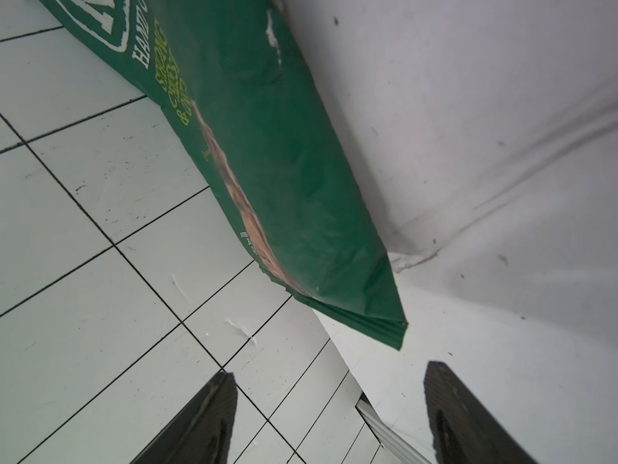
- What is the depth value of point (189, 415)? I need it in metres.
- approx. 0.067 metres
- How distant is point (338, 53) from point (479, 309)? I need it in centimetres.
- approx. 9.4 centimetres
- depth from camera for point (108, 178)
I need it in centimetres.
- approx. 22.2 centimetres
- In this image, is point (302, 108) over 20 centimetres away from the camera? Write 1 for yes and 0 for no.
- 0
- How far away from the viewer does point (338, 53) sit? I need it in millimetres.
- approx. 73 millimetres
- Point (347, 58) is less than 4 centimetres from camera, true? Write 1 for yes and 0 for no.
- 0
